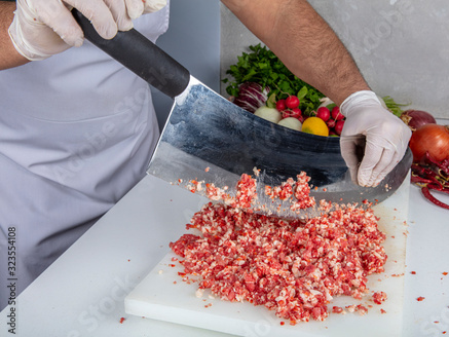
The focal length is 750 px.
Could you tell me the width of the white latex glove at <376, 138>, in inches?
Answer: Around 3.6 inches
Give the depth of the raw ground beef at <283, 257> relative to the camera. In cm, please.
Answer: Around 91.0 centimetres
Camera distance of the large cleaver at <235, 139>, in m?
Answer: Around 0.951 metres
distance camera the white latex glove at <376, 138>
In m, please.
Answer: Around 0.951 metres
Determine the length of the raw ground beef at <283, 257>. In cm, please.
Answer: Around 25.9 centimetres
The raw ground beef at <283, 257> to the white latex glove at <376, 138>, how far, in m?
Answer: Around 0.193 metres
